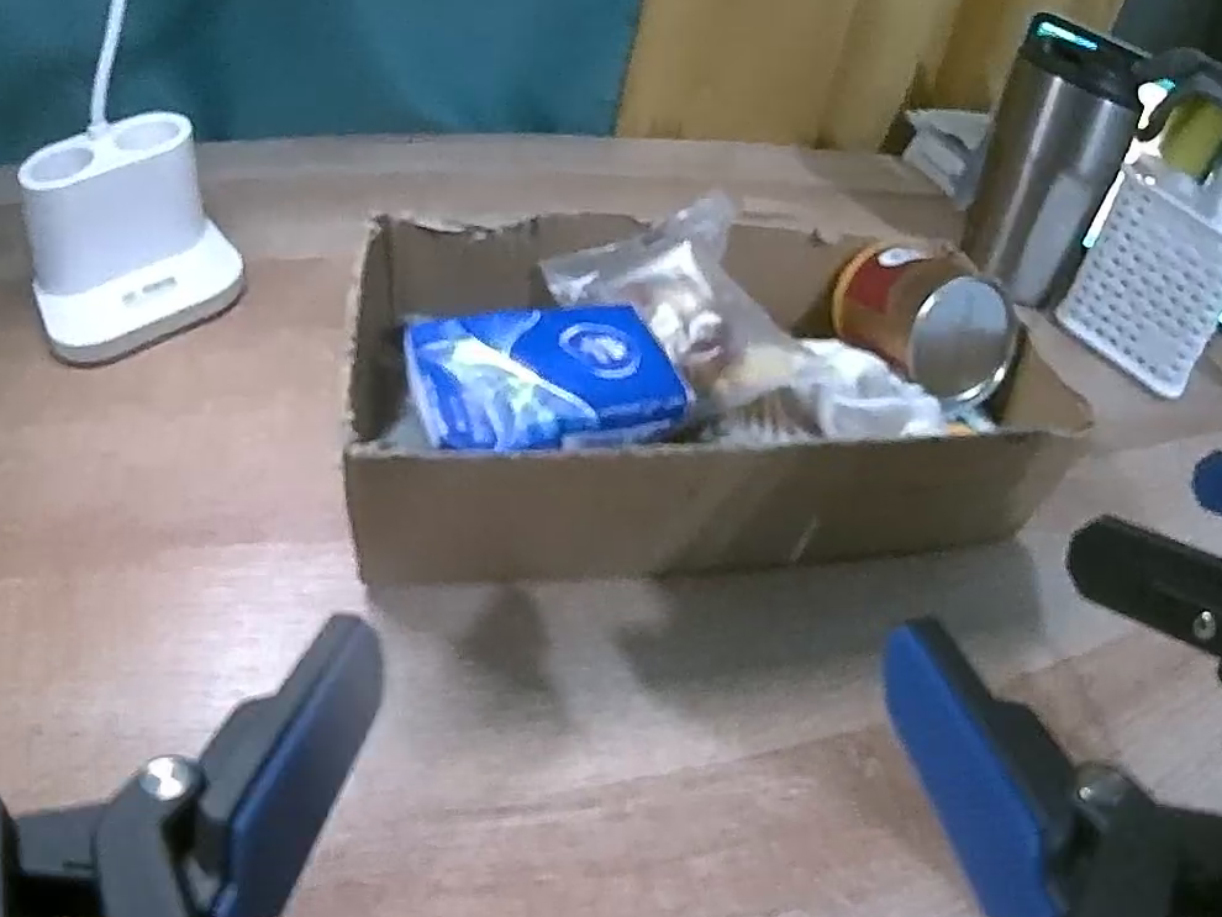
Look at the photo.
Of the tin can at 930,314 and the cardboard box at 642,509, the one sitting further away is the tin can.
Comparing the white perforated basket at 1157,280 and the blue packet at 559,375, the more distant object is the white perforated basket.
